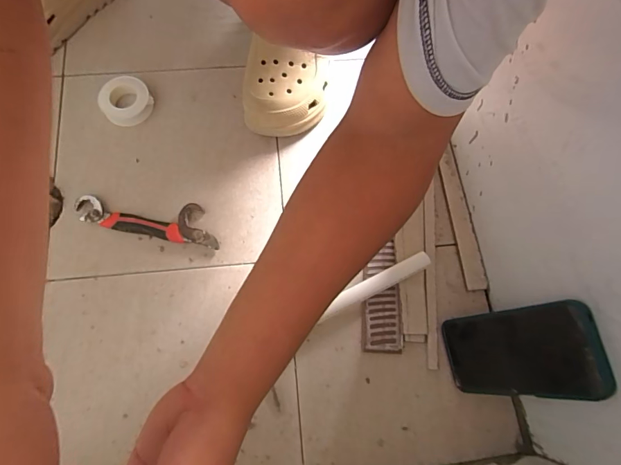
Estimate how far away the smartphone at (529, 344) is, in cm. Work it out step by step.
Edge pixels: (451, 372), (604, 347)
Physical span across the line of sight ≈ 15.9 cm
Apparent span = √((604 − 451)² + (372 − 347)²) = 155 px
Focal length ≈ 390 px
Distance from the camera = focal length × physical span / apparent span = 390 × 15.9 / 155 = 40.0 cm
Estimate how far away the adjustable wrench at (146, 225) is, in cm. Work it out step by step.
Edge pixels: (75, 210), (212, 234)
Physical span across the line of sight ≈ 18.0 cm
Apparent span = √((212 − 75)² + (234 − 210)²) = 139 px
Distance from the camera = focal length × physical span / apparent span = 390 × 18.0 / 139 = 50.5 cm
